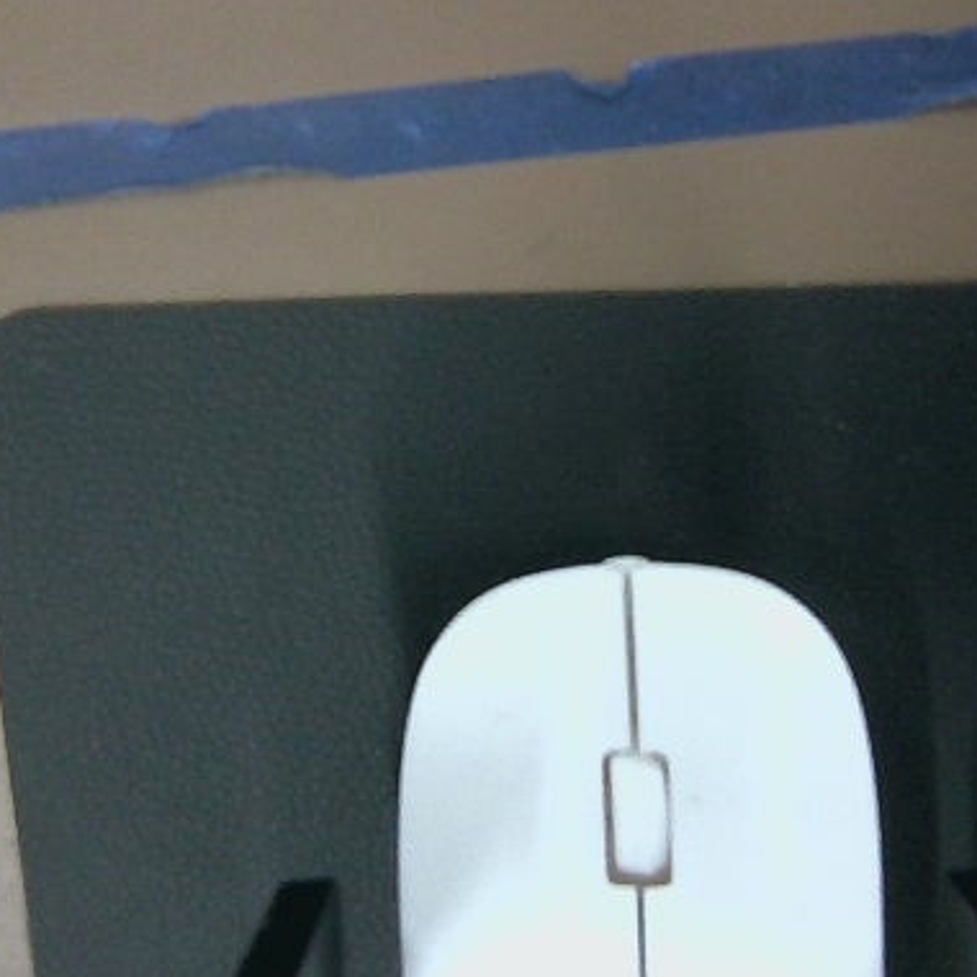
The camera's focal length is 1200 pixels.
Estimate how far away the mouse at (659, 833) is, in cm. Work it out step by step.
Actual size ≈ 5.6 cm
Opposite edges: (399, 833), (878, 833)
Size in the image = 878 - 399 = 479 px
Distance = focal length · actual size / size in the image = 1200 · 5.6 / 479 = 14.0 cm
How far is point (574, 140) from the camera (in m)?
0.146
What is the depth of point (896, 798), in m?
0.160
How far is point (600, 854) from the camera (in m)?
0.140
